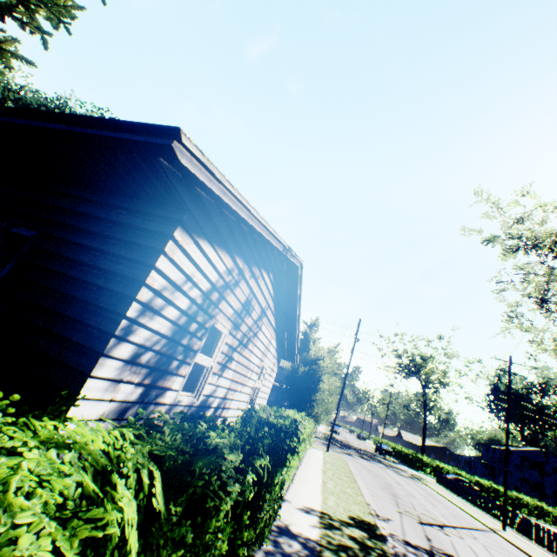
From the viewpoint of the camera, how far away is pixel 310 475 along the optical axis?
12.6 m

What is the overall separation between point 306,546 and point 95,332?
649cm

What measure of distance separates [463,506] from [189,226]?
31.4 meters

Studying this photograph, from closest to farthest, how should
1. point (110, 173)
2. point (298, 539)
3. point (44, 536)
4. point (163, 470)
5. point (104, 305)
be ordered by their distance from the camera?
point (44, 536)
point (163, 470)
point (104, 305)
point (110, 173)
point (298, 539)

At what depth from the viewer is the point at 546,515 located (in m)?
39.5

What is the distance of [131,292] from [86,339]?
2.32 feet

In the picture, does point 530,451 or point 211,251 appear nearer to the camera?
point 211,251

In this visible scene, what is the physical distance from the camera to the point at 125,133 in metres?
2.78

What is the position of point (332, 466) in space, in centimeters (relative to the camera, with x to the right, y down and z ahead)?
(333, 1152, 1703)

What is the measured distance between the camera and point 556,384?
7531 centimetres

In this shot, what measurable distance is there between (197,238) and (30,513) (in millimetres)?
3478

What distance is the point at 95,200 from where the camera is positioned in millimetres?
4246

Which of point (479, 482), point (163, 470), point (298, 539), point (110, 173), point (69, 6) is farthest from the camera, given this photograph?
point (479, 482)

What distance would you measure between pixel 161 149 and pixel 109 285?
1.86 metres

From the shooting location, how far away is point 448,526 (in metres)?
13.6

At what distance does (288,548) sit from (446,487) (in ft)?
122

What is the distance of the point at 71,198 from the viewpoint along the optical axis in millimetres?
4340

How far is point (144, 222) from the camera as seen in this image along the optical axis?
154 inches

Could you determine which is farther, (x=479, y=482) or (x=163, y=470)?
(x=479, y=482)

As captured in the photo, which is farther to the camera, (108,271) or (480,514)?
(480,514)

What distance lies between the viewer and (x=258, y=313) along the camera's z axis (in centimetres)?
795

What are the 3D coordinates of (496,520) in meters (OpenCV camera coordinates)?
(17.32, 19.19, 22.12)

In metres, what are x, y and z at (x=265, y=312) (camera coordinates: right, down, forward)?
(-0.41, 1.03, 8.54)
